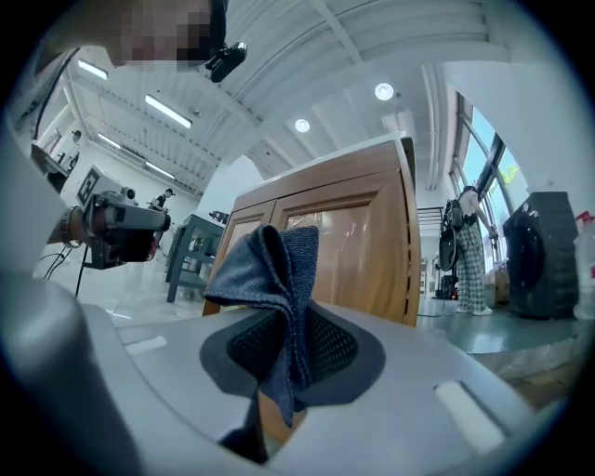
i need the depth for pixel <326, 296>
0.20m.
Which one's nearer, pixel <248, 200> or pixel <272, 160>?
Pixel <248, 200>.
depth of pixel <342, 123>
4.55m.
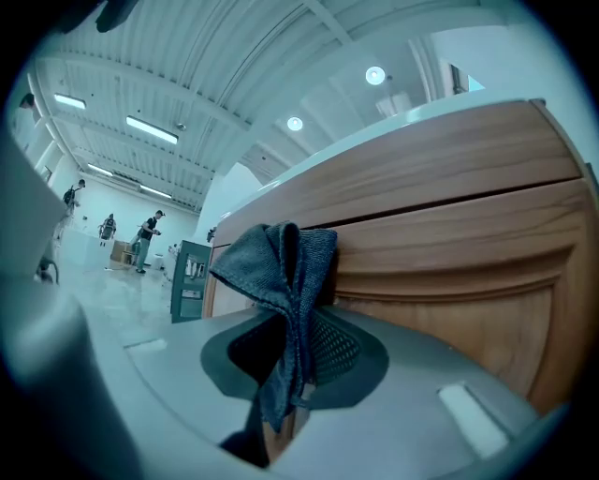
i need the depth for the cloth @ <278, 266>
0.11m.
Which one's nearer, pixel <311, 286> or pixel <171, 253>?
Pixel <311, 286>.
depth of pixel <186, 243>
0.87m.
